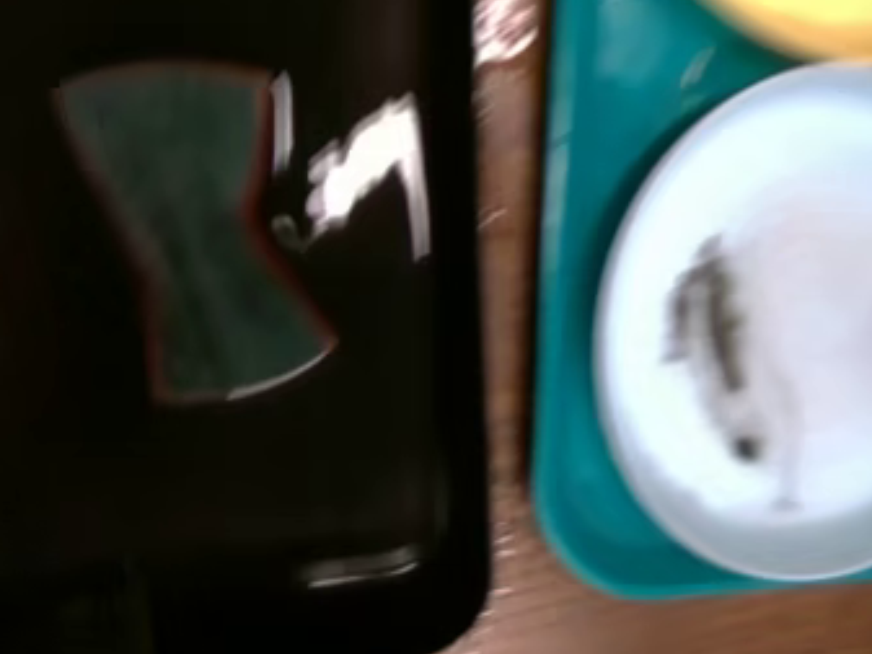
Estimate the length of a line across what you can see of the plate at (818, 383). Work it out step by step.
Real size ≈ 19.0 cm
Edges: (803, 577), (835, 66)
Size in the image = sqrt((835 - 803)^2 + (577 - 66)^2) = 512 px
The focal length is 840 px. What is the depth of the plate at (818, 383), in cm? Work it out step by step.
Depth = focal length * real size / size in the image = 840 * 19.0 / 512 = 31.2 cm
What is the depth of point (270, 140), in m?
0.252
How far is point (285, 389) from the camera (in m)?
0.263
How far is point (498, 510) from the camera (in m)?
0.291
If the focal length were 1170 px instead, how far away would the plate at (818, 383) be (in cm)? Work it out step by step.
Depth = focal length * real size / size in the image = 1170 * 19.0 / 512 = 43.4 cm
